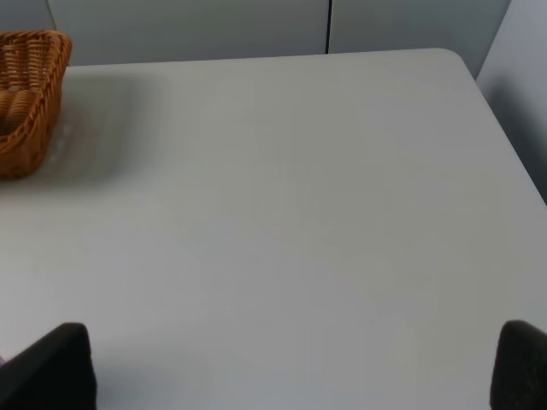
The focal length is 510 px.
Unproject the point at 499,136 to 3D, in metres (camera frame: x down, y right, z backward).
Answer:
(-0.077, 0.243, -0.554)

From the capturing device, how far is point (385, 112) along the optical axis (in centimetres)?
58.1

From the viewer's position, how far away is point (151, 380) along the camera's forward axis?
1.247 feet

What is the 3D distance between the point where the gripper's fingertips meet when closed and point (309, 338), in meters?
0.29

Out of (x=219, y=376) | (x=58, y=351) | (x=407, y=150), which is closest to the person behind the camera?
(x=58, y=351)

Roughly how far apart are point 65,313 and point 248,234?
0.16m

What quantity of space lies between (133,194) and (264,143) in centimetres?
14.6

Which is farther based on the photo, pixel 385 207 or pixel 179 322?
pixel 385 207

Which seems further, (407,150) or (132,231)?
(407,150)

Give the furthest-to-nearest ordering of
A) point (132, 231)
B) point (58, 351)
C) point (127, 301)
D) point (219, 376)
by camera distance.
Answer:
1. point (132, 231)
2. point (127, 301)
3. point (219, 376)
4. point (58, 351)

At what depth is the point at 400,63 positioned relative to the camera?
25.34 inches

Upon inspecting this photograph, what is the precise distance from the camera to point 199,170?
0.52m

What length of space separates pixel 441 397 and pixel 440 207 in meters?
0.18

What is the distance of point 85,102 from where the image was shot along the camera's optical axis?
0.59 m

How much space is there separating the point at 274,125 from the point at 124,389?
31.4 cm

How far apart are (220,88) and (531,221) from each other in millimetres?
362

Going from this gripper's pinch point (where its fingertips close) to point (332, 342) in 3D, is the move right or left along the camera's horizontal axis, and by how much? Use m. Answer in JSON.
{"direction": "right", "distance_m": 0.042}

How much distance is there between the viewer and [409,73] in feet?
2.07

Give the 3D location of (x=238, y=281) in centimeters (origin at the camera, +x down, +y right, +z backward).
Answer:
(6.2, -2.8, -43.5)

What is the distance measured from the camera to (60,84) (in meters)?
0.53

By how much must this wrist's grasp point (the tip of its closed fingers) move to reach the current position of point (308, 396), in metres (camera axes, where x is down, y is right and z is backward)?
(0.105, 0.021, -0.253)

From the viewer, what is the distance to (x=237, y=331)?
0.41 m

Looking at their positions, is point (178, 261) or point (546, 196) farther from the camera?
point (546, 196)

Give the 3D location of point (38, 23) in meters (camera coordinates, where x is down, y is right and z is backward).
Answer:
(-0.260, -0.327, -0.730)

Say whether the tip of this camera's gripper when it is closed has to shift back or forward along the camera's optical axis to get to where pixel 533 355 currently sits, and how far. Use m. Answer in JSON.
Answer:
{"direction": "back", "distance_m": 0.019}

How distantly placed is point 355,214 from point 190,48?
1.314 ft

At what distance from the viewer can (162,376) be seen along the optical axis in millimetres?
382
